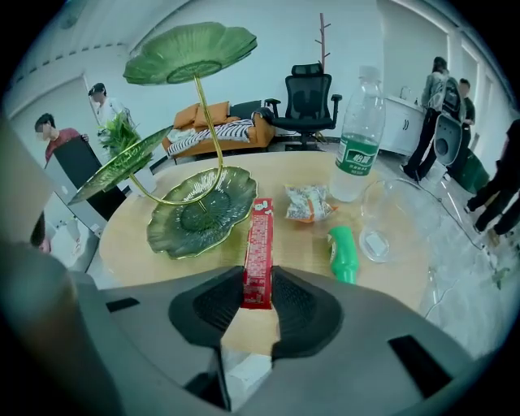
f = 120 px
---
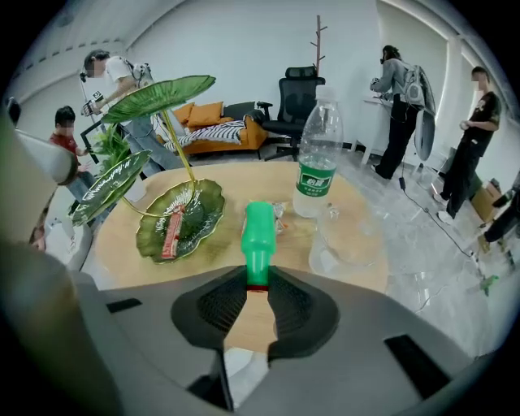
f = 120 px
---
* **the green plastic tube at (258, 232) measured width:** 3.4 cm
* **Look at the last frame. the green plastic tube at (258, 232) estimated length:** 9.0 cm
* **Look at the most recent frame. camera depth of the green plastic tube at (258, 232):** 12.0 cm
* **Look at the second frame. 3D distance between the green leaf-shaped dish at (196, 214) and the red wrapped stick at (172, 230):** 8.4 cm
